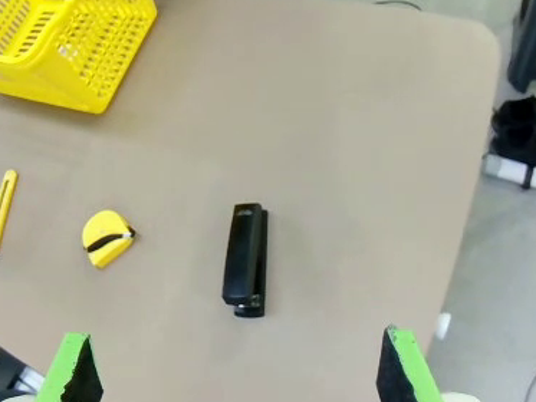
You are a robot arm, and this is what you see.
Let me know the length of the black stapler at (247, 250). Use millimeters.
118 millimetres
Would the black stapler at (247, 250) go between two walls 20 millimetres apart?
No
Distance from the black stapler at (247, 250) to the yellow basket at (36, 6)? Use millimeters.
632 millimetres
